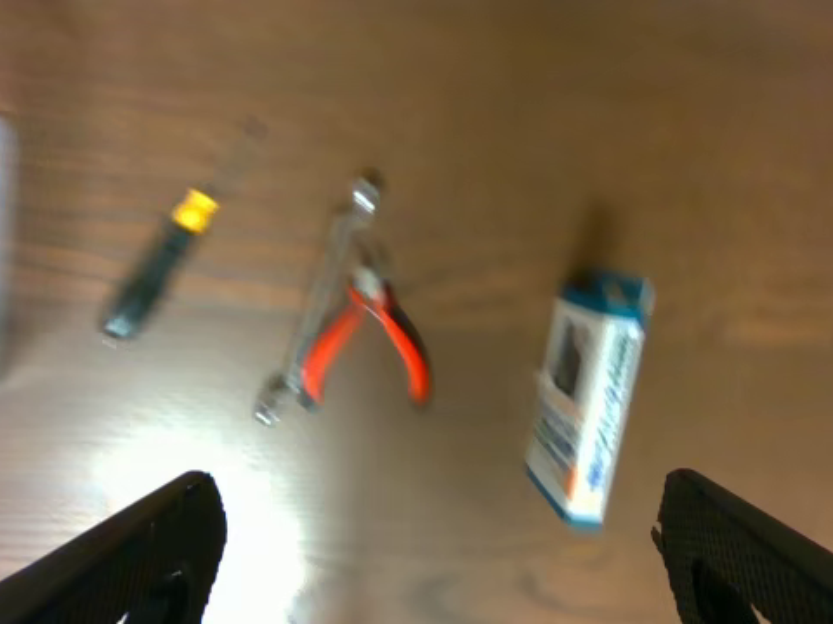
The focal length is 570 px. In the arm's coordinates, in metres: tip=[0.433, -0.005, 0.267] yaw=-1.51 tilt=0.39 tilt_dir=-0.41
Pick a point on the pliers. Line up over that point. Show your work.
Pliers: at (372, 297)
Spot straight below the gripper: (354, 328)
Gap right in the picture ≈ 0.010 m
Gap up in the picture ≈ 0.020 m
Picture right, in the arm's axes = (cos(yaw), sin(yaw)) = (cos(-1.51), sin(-1.51)) = (0.061, -0.998)
Picture up, in the arm's axes = (-sin(yaw), cos(yaw)) = (0.998, 0.061)
Move = gap right × picture right + gap up × picture up = 0.010 × (0.061, -0.998) + 0.020 × (0.998, 0.061) = (0.021, -0.009) m
Goal = tip + move = (0.433, -0.005) + (0.021, -0.009) = (0.454, -0.014) m
Length of the move = √(0.021² + (-0.009)²) = 0.023 m
Lined up already (within 0.02 m)? 0.023 ≥ 0.02, so no
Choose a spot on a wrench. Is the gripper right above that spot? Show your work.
Wrench: at (280, 390)
Spot straight below the gripper: (354, 328)
Gap right in the picture ≈ -0.048 m
Gap up in the picture ≈ -0.040 m
Picture right, in the arm's axes = (cos(yaw), sin(yaw)) = (cos(-1.51), sin(-1.51)) = (0.061, -0.998)
Picture up, in the arm's axes = (-sin(yaw), cos(yaw)) = (0.998, 0.061)
Move = gap right × picture right + gap up × picture up = -0.048 × (0.061, -0.998) + (-0.040) × (0.998, 0.061) = (-0.043, 0.045) m
Goal = tip + move = (0.433, -0.005) + (-0.043, 0.045) = (0.390, 0.040) m
Length of the move = √((-0.043)² + 0.045²) = 0.062 m
Lined up (within 0.02 m)? 0.062 ≥ 0.02, so no
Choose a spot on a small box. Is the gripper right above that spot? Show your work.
Small box: at (603, 304)
Spot straight below the gripper: (354, 328)
Gap right in the picture ≈ 0.138 m
Gap up in the picture ≈ 0.020 m
Picture right, in the arm's axes = (cos(yaw), sin(yaw)) = (cos(-1.51), sin(-1.51)) = (0.061, -0.998)
Picture up, in the arm's axes = (-sin(yaw), cos(yaw)) = (0.998, 0.061)
Move = gap right × picture right + gap up × picture up = 0.138 × (0.061, -0.998) + 0.020 × (0.998, 0.061) = (0.028, -0.137) m
Goal = tip + move = (0.433, -0.005) + (0.028, -0.137) = (0.461, -0.142) m
Length of the move = √(0.028² + (-0.137)²) = 0.140 m
Lined up (within 0.02 m)? 0.140 ≥ 0.02, so no
